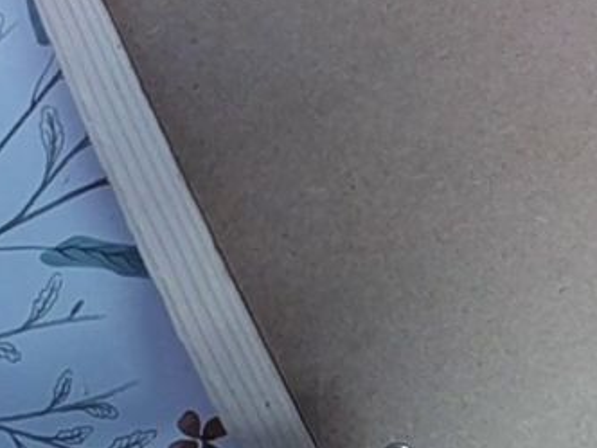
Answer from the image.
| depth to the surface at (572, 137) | 142 mm |
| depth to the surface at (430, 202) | 138 mm |
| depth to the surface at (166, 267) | 126 mm |
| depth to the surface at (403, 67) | 142 mm |
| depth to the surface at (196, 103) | 138 mm |
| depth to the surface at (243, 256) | 134 mm |
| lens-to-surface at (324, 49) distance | 141 mm |
